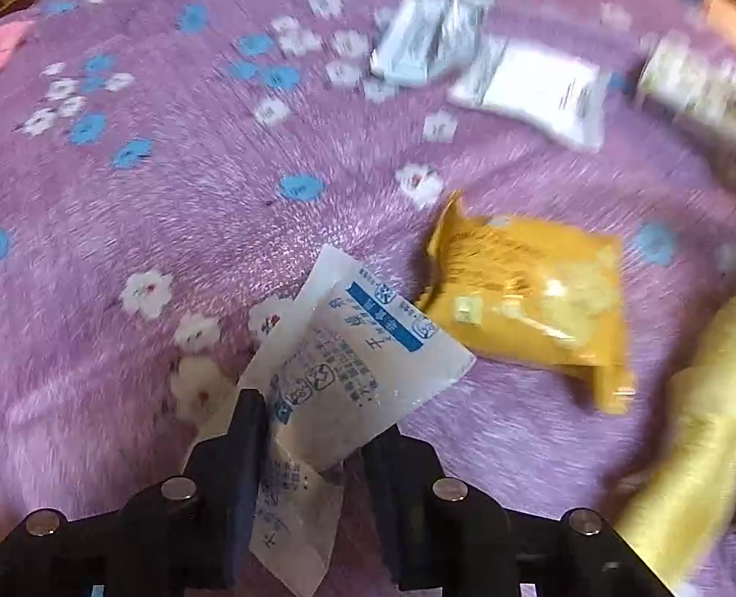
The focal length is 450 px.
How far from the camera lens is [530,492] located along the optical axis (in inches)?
5.17

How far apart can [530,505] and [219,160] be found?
190mm

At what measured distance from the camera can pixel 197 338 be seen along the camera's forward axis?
154 mm

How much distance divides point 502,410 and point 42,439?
167 millimetres

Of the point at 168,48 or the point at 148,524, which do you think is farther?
the point at 168,48

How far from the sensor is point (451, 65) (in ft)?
0.715

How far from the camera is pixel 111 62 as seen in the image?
0.241 meters

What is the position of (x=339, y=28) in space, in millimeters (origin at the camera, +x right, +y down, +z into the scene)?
(-13, -164, 240)

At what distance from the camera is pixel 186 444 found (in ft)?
0.448

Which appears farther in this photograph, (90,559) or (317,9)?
(317,9)

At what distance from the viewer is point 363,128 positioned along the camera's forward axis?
0.656 ft

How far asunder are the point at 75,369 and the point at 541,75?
10.22 inches

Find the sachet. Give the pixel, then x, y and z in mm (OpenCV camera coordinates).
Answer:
[360, 358], at (-2, 14, 107)

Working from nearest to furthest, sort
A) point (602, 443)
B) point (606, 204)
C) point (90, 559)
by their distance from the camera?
1. point (90, 559)
2. point (602, 443)
3. point (606, 204)

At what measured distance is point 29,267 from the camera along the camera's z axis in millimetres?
170

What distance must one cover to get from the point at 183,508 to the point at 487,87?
219mm

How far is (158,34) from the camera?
0.821 feet

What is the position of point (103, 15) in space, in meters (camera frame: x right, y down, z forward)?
(-0.209, -0.233, 0.269)
